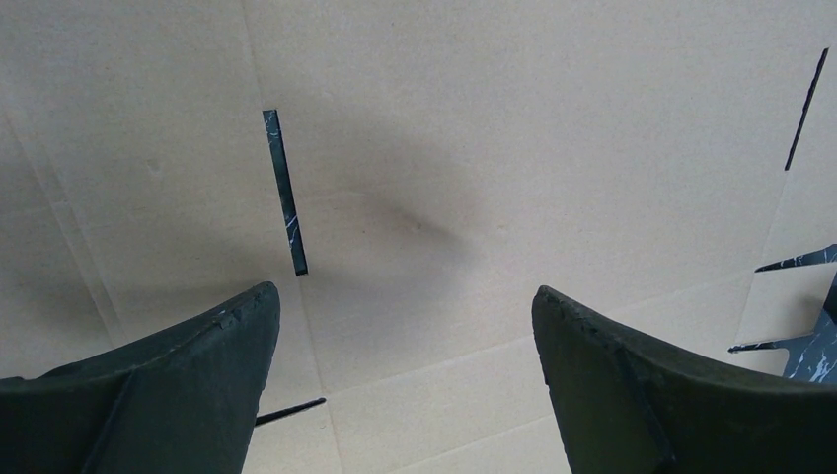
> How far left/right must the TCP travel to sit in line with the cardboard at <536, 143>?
5.3 centimeters right to line up with the cardboard at <536, 143>.
